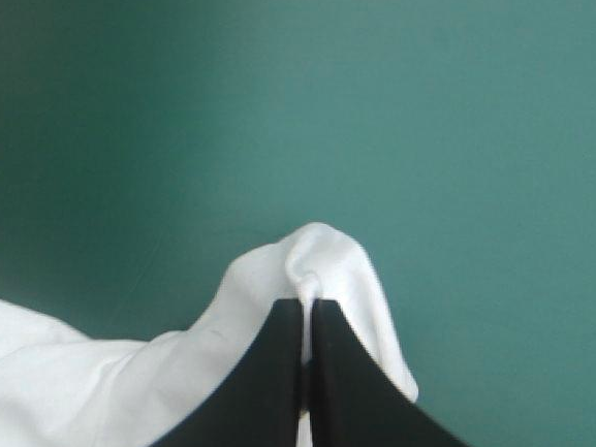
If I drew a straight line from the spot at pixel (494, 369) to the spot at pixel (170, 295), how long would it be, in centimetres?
14.2 centimetres
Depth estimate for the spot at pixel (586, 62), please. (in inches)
9.4 inches
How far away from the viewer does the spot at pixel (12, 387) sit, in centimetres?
20.6 centimetres
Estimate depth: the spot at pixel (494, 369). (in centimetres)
22.1 centimetres
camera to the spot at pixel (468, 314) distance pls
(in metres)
0.224 metres
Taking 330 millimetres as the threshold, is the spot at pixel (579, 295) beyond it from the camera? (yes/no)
no
